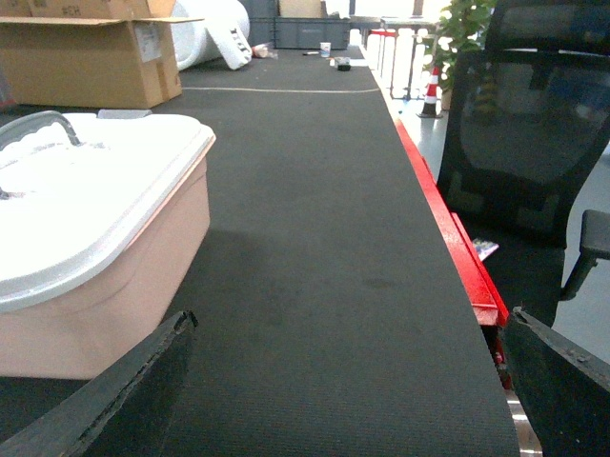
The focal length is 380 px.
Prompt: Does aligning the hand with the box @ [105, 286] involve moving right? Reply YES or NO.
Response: NO.

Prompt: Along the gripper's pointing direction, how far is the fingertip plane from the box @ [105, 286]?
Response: 13.9 centimetres.

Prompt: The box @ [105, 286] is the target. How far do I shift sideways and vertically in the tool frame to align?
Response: 15.8 centimetres left and 9.7 centimetres down.

